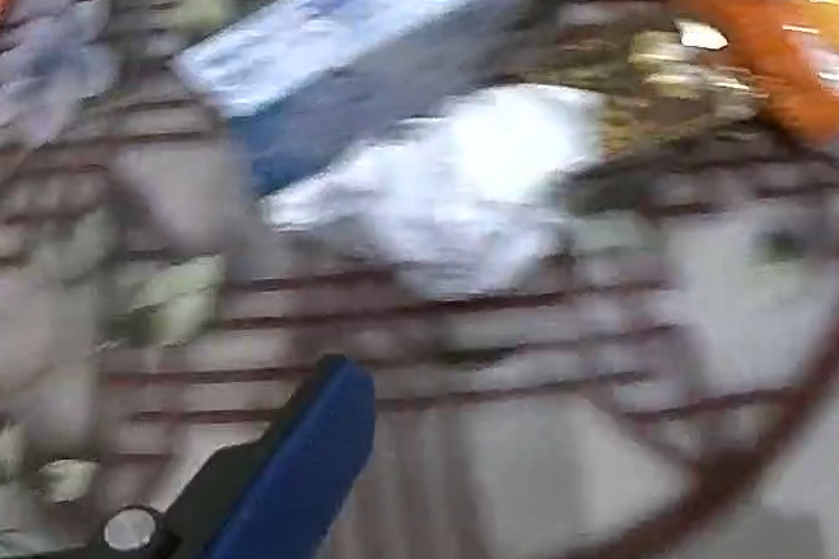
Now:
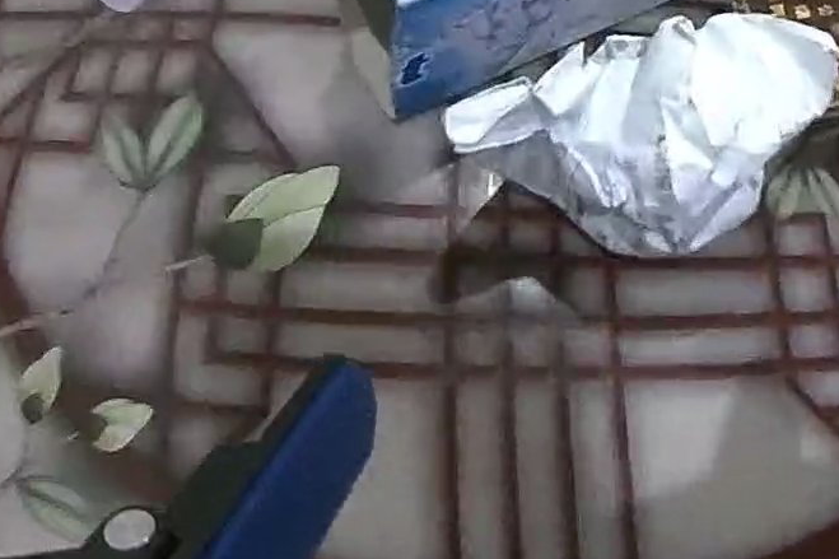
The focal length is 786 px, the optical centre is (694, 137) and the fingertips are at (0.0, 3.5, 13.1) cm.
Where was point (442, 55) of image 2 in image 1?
[280, 154]
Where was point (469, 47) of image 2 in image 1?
[302, 145]
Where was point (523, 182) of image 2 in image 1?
[347, 252]
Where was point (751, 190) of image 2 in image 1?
[542, 234]
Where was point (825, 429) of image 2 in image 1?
[634, 433]
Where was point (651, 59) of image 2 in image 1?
[427, 137]
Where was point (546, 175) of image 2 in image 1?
[360, 243]
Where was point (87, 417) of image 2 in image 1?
[39, 477]
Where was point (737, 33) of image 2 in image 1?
[506, 104]
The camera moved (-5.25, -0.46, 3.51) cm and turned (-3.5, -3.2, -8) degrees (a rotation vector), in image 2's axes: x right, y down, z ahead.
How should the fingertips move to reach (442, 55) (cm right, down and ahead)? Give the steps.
In image 1: (280, 154)
Lens distortion: too large to triangulate
Depth: about 20.4 cm
Right of the camera: about -6.8 cm
Down from the camera: about -2.2 cm
Offset = (right, down, depth) - fingertips = (-6.8, -2.2, 20.4) - (0.0, 3.5, 13.1) = (-6.8, -5.7, 7.3) cm
Would the fingertips close on that exact spot? no
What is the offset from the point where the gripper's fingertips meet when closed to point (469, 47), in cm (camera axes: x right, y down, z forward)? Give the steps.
In image 1: (302, 145)
Lens distortion: too large to triangulate
Depth: about 21.1 cm
Right of the camera: about -6.3 cm
Down from the camera: about -2.5 cm
Offset = (right, down, depth) - fingertips = (-6.3, -2.5, 21.1) - (0.0, 3.5, 13.1) = (-6.3, -6.0, 8.0) cm
Would the fingertips close on that exact spot? no
